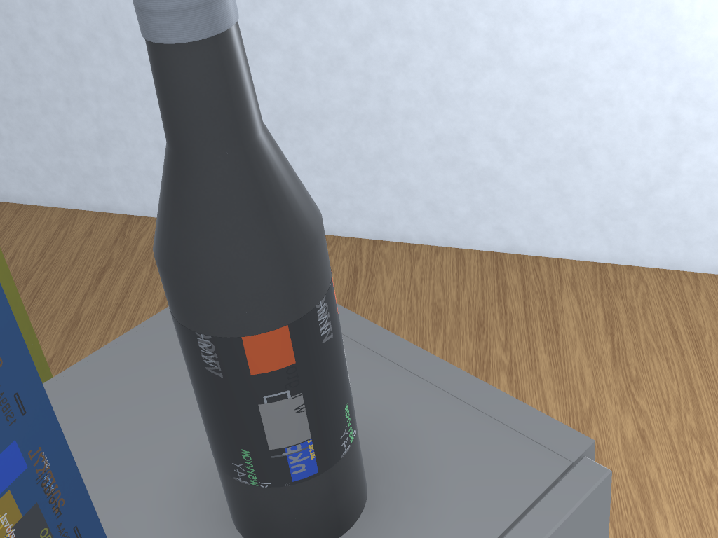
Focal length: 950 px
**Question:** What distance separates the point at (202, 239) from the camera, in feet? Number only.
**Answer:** 1.0

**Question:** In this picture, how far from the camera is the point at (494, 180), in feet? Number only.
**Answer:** 10.2

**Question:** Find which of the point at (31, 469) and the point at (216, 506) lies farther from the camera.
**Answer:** point at (216, 506)

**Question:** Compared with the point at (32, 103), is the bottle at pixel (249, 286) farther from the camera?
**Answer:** nope

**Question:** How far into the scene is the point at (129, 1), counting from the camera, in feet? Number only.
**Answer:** 10.5

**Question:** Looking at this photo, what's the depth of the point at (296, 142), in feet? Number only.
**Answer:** 10.8

